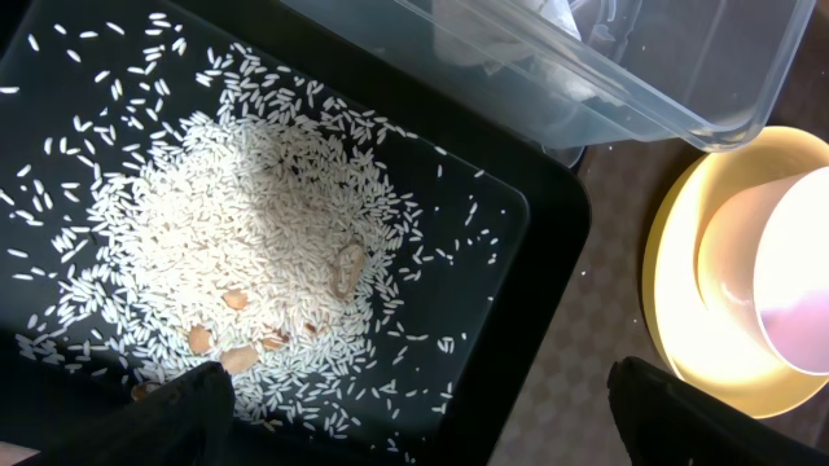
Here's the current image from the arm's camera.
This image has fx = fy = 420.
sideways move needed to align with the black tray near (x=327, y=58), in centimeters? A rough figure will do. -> left by 4
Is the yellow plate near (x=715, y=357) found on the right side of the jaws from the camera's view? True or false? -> True
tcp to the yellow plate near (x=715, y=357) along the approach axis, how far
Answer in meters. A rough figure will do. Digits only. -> 0.14
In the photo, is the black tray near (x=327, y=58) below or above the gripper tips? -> Above
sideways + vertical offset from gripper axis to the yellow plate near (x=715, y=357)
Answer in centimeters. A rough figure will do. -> right by 20 and down by 12
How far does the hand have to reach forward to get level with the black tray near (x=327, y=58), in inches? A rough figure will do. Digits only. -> 5
